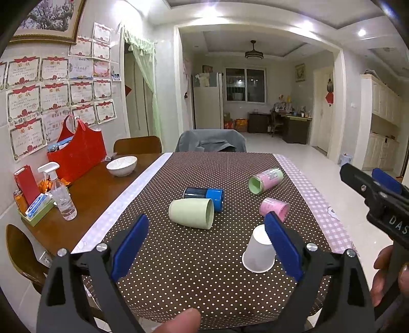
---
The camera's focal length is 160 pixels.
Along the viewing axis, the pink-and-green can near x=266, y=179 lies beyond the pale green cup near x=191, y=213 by 138 mm.
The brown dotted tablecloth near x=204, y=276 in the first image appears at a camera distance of 264 mm.
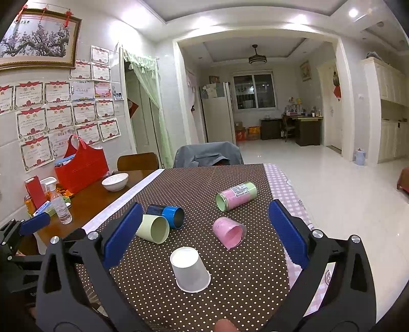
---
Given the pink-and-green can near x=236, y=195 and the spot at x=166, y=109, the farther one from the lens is the spot at x=166, y=109.
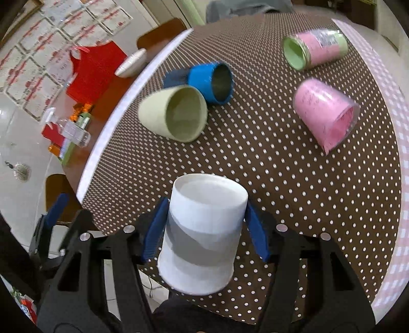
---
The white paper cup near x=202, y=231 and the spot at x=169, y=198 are 134 mm apart.
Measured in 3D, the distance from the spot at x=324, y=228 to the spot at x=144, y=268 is 235 mm.
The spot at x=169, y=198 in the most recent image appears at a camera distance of 209 mm.
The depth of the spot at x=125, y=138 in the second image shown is 1602 mm.
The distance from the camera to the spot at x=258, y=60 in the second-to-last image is 3118 mm.
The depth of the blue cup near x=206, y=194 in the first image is 431 mm.
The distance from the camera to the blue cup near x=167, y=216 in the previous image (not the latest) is 416 mm.
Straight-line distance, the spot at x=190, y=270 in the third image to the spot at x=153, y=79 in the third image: 480 mm.
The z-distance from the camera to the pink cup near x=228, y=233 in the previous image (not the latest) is 345 mm.
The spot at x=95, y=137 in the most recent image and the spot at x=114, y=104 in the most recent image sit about 139 mm from each other.
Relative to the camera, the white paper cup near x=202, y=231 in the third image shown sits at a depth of 84 mm.
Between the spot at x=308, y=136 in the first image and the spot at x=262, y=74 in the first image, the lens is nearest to the spot at x=308, y=136 in the first image.
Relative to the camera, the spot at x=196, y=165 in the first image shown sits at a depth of 765 mm.
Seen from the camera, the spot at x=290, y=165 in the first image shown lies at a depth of 725 mm.
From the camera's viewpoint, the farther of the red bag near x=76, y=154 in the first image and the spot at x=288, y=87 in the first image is the spot at x=288, y=87 in the first image.
